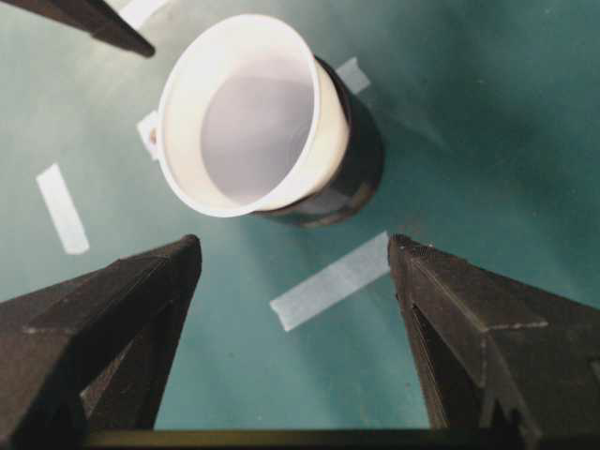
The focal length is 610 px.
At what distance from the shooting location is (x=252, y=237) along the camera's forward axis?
1.068 feet

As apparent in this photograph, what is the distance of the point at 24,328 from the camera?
83mm

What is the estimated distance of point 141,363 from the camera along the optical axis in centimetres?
12.2

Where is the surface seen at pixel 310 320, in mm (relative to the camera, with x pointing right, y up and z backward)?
(7, -44, -308)

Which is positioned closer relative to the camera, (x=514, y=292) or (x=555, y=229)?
(x=514, y=292)

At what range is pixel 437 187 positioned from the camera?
0.959 feet

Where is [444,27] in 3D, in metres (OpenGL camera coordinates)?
(0.073, 0.102, -0.300)

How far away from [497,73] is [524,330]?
0.234 metres

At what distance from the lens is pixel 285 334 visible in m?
0.312

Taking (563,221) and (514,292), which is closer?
(514,292)

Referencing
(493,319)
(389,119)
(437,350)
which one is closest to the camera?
(493,319)

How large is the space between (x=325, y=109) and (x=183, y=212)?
0.173 meters

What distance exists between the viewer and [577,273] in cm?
26.5

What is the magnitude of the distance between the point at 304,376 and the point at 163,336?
0.185m

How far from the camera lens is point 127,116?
36.6cm

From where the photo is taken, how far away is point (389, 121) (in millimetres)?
305

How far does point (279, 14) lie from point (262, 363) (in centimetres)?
18.9

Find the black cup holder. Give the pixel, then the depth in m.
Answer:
(356,164), 0.244 m
